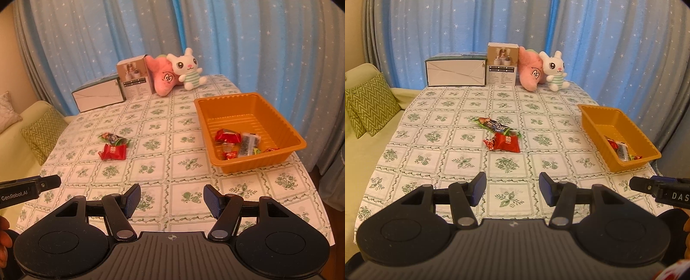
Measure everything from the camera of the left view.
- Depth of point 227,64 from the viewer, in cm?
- Point 227,64 lies at roughly 79.6 cm from the camera.
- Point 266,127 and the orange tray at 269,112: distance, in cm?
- Going straight from point 266,127 to the orange tray at 269,112 covers 4.1 cm.
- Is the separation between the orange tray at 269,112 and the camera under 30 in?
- Yes.
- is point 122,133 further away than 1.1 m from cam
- No.
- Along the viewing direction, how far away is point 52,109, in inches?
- Point 52,109 is at a depth of 45.6 in.
